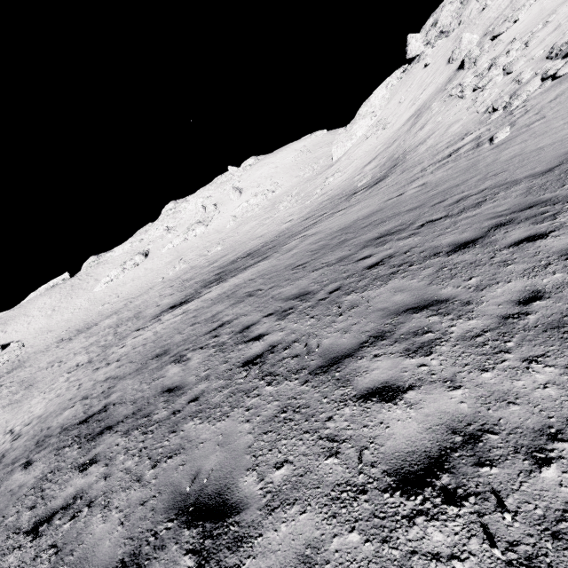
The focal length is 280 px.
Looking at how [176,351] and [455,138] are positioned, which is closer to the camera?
[176,351]

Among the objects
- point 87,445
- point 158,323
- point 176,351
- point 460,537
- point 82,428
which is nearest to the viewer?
point 460,537

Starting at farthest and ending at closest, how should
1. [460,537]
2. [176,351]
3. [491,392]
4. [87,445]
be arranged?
[176,351] → [87,445] → [491,392] → [460,537]

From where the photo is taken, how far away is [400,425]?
2.93 m

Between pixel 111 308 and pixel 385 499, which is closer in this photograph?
pixel 385 499

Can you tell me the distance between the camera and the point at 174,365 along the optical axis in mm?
8414

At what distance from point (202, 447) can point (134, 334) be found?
66.6 ft

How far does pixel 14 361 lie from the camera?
45.9 meters

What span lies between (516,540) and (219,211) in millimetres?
63172

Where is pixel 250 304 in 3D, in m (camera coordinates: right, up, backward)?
(-1.21, -0.76, -10.30)

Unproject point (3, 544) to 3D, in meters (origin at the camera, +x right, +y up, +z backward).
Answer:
(-4.47, -4.16, -4.53)

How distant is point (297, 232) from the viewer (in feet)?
85.3

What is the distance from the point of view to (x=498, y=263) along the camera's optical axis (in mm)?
4816

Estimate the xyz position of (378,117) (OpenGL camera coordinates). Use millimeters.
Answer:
(14259, 25104, -42844)

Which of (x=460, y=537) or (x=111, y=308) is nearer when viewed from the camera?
(x=460, y=537)

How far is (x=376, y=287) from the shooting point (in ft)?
20.7

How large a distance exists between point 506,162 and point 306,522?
43.7 feet

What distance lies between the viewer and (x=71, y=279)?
231 feet

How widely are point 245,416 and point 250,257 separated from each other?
2290 centimetres

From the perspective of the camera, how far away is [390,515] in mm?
2258

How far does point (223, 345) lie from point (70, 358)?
31.9 metres

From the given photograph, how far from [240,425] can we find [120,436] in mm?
3399

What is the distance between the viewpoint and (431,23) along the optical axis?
40.3 meters
